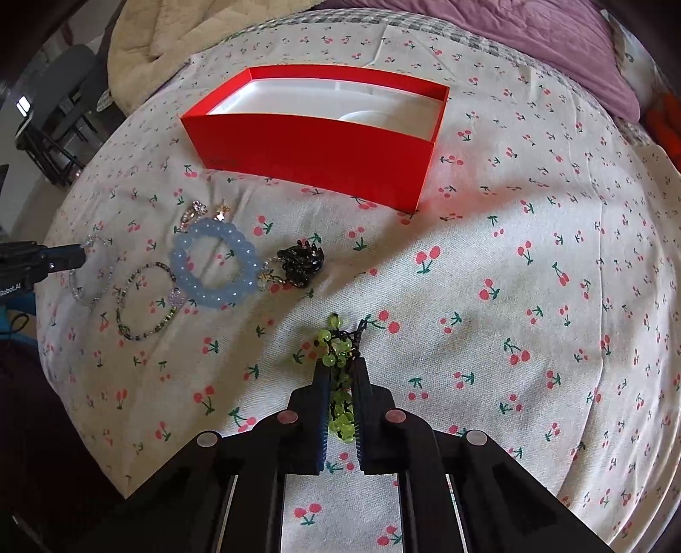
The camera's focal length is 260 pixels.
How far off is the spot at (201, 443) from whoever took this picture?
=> 6.1 centimetres
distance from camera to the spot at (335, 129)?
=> 11.6 centimetres
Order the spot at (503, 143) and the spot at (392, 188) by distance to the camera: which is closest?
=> the spot at (392, 188)
